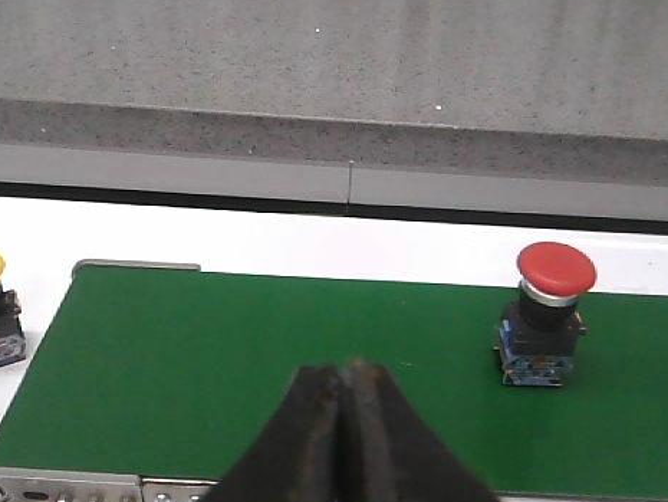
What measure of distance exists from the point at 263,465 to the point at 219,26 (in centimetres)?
67.3

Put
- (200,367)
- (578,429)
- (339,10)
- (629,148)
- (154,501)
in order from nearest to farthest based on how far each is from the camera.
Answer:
(154,501) < (578,429) < (200,367) < (629,148) < (339,10)

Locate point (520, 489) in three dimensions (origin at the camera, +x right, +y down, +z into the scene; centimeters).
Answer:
(8.7, 11.1, 33.0)

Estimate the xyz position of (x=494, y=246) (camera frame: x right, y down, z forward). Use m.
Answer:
(0.136, -0.004, 0.596)

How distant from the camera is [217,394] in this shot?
1.206 ft

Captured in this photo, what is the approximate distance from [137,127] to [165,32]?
152mm

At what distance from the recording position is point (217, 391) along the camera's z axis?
369mm

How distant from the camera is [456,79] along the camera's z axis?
630mm

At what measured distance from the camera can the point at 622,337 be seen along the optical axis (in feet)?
1.357

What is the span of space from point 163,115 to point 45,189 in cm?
14.1

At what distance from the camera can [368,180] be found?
60.3cm

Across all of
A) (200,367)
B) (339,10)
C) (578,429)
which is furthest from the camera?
(339,10)

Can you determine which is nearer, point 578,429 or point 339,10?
point 578,429

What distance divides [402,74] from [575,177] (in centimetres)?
17.6

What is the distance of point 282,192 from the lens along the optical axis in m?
0.615

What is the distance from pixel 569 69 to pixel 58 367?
1.691ft

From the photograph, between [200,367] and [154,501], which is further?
[200,367]

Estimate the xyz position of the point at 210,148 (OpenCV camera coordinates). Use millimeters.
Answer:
(-102, -84, 584)

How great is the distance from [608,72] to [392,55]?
0.657 ft

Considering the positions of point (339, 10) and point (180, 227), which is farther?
point (339, 10)

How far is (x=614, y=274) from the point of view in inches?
22.52

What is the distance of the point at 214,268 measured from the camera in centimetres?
55.5

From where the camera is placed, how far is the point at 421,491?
0.077m
